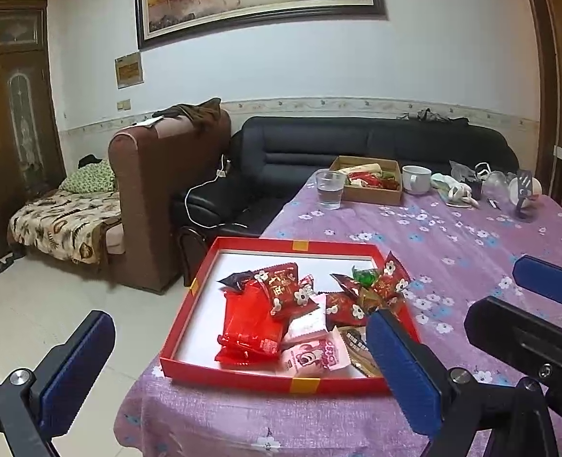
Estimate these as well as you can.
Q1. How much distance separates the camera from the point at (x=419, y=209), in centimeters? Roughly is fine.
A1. 65 centimeters

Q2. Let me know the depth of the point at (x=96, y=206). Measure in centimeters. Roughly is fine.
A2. 178 centimeters

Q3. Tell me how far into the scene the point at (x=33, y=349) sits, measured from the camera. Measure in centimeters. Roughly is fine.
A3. 104 centimeters

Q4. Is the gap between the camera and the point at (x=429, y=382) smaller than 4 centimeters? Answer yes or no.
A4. no

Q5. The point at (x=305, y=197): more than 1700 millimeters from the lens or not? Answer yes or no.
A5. no

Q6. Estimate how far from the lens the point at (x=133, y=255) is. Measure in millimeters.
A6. 1467 millimeters

